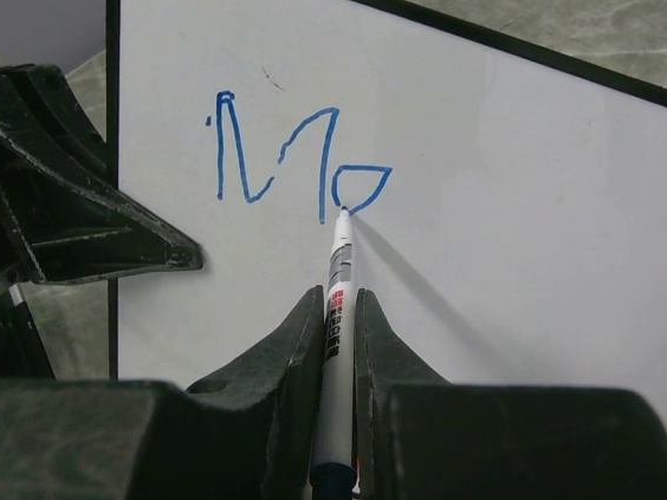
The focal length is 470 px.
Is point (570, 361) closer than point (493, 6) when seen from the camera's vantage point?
Yes

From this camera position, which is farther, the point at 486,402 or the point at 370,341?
the point at 370,341

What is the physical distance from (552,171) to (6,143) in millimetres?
236

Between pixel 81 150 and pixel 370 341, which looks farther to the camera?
pixel 81 150

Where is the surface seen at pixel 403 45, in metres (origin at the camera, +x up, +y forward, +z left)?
(0.080, 0.178, -0.027)

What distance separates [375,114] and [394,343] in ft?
0.397

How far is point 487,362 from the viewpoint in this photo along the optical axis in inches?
9.36

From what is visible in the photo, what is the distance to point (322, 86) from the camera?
0.631ft

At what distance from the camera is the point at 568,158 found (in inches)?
7.24

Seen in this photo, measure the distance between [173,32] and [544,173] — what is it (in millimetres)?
165

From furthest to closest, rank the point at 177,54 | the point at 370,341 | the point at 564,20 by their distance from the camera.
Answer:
the point at 564,20 > the point at 177,54 > the point at 370,341

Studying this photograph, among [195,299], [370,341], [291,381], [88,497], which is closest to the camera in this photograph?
[88,497]

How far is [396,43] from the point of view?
17.8 centimetres

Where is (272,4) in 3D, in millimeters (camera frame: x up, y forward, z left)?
(97, 181, 24)

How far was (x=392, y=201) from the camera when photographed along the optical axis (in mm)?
208

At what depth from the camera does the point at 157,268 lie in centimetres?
24.4

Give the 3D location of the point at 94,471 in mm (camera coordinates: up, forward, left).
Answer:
(-15, 32, 16)

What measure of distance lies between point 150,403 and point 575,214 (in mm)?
199

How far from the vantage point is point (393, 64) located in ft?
0.598

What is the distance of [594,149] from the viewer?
0.180 meters

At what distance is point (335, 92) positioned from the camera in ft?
0.631

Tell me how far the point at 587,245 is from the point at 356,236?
0.103 meters

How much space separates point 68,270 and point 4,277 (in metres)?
0.027
